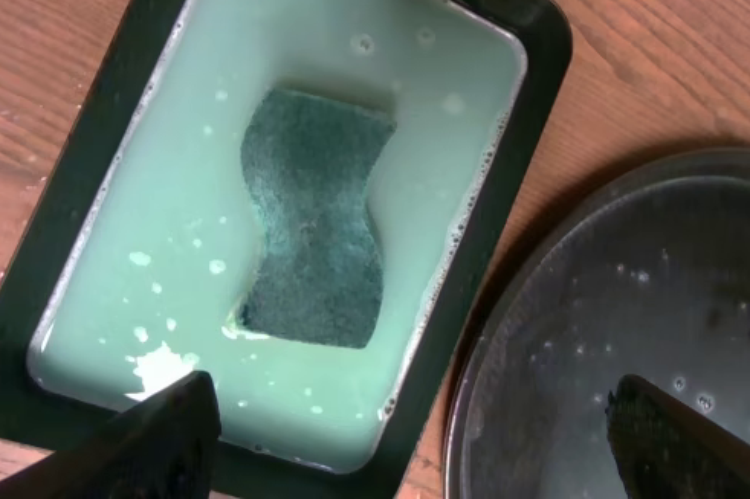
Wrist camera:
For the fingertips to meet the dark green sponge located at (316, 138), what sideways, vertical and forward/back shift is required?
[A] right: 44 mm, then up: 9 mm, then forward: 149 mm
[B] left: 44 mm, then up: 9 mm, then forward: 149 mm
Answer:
[B]
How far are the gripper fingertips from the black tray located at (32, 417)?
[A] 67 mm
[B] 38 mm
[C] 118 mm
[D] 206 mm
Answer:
[D]
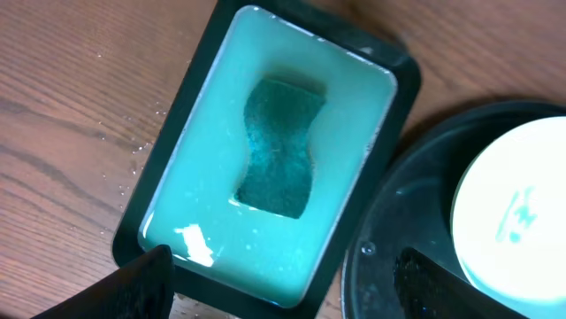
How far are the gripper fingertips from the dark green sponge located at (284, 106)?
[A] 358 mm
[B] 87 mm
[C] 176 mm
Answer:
[C]
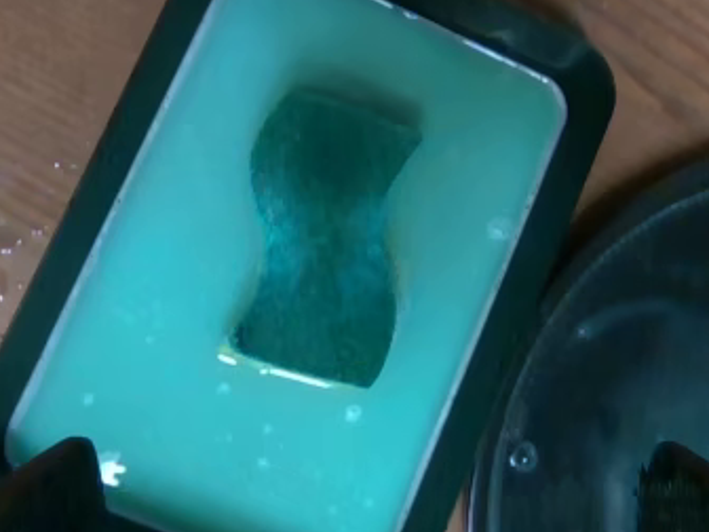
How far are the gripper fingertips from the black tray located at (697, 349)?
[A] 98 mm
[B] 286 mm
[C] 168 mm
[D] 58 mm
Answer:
[B]
